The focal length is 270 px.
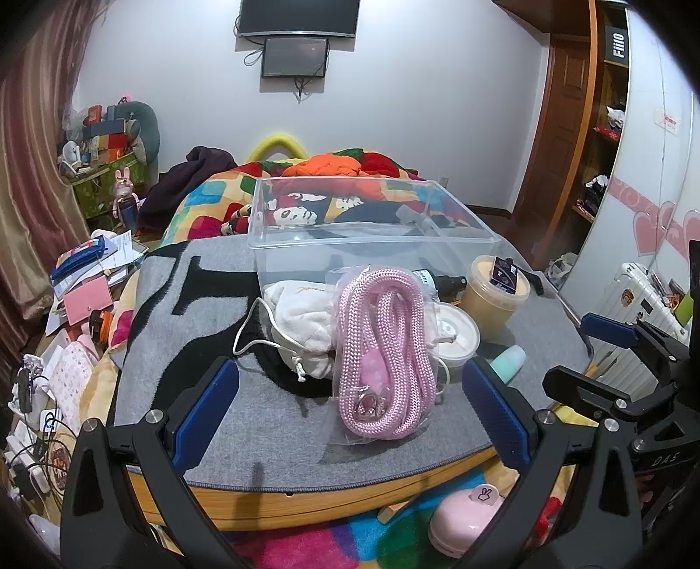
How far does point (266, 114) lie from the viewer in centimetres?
144.3

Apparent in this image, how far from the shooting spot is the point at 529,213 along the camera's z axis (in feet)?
6.628

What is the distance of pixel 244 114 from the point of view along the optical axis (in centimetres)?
140.8

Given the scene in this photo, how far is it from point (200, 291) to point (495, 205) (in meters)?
2.715

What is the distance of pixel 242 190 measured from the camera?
0.804m

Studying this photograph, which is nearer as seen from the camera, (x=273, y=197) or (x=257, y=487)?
(x=257, y=487)

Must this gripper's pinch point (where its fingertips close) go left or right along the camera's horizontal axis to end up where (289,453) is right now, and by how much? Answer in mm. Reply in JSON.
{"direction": "left", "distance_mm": 41}

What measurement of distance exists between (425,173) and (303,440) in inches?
85.03

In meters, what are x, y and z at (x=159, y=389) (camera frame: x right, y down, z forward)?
(-0.153, 0.086, 0.164)

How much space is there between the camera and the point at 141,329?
200mm

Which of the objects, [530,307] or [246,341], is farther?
[530,307]

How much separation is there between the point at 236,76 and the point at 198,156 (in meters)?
0.972

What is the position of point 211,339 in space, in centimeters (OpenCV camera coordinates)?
(-12.2, 5.0, 20.9)

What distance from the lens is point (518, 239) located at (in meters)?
2.064

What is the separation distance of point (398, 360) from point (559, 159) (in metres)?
2.424

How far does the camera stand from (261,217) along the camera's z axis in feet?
0.858

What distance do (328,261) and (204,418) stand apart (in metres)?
0.177

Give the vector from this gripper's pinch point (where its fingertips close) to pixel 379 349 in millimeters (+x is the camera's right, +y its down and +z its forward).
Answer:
(19, 10, 43)

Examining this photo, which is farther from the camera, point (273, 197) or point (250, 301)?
point (273, 197)

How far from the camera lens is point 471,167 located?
1996 millimetres

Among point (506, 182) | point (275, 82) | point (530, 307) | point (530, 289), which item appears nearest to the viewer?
point (530, 307)

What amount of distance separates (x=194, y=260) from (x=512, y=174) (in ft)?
8.895

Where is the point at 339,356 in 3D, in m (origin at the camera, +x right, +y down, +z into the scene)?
(-0.007, 0.045, 0.159)

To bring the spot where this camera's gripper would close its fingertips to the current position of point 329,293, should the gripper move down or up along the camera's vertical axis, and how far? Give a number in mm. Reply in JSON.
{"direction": "up", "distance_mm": 27}

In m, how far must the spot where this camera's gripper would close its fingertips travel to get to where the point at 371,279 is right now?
0.058

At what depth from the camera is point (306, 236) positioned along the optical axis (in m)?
0.353

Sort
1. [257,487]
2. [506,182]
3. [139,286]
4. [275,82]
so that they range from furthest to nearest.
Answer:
[506,182], [275,82], [139,286], [257,487]
